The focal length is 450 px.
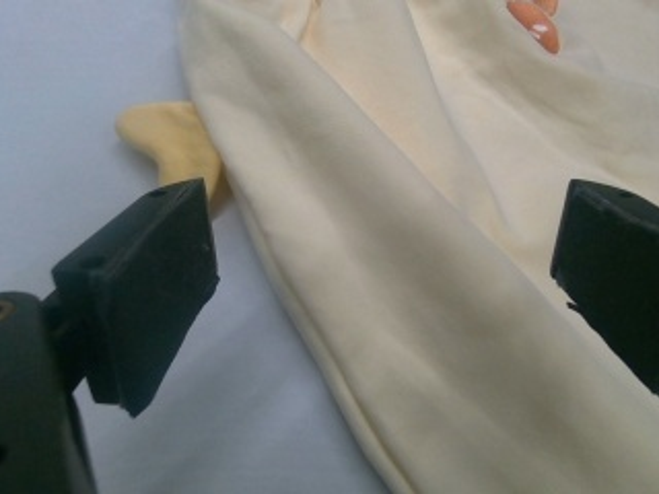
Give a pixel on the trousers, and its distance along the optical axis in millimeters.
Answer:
(412, 278), 133 millimeters

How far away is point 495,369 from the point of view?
0.409 ft

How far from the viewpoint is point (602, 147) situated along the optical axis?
0.180m

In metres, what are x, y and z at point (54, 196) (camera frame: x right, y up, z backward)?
(-0.092, 0.017, -0.154)

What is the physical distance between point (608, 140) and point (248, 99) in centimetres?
14.7

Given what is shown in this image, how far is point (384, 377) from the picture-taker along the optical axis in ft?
0.421

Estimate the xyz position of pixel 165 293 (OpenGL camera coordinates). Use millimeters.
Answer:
(-30, -9, -84)

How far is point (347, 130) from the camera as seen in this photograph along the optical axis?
139 mm

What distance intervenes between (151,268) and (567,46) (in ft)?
0.690

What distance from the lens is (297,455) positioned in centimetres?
12.8

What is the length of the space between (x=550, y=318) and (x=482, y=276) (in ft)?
0.072

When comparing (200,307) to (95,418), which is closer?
(200,307)

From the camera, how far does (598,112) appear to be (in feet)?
0.602

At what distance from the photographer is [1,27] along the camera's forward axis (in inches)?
7.21

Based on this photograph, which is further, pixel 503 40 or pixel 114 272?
pixel 503 40

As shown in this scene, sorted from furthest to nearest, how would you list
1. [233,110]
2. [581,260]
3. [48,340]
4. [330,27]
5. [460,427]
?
[330,27] → [233,110] → [460,427] → [581,260] → [48,340]

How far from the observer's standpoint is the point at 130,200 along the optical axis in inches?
6.20

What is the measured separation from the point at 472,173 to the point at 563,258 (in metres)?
0.069
